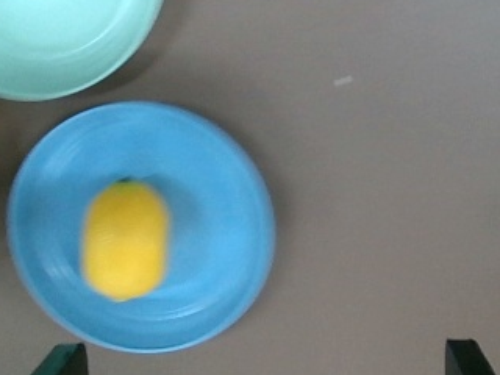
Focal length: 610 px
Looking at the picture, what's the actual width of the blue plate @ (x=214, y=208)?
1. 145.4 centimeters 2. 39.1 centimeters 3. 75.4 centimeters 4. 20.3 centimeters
4
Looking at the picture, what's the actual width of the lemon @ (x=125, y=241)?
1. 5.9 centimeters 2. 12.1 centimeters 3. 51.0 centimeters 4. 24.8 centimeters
1
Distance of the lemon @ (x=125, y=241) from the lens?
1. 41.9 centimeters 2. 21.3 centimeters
1
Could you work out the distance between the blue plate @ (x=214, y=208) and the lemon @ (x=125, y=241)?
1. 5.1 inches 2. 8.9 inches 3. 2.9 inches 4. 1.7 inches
3
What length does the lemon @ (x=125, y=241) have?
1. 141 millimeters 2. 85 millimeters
2
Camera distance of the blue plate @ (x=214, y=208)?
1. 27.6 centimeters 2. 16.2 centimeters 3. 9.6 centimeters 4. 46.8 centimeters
4
